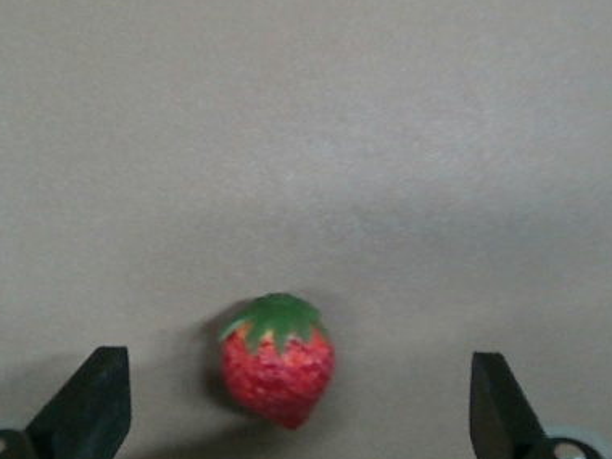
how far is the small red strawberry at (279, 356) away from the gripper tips 11 millimetres.
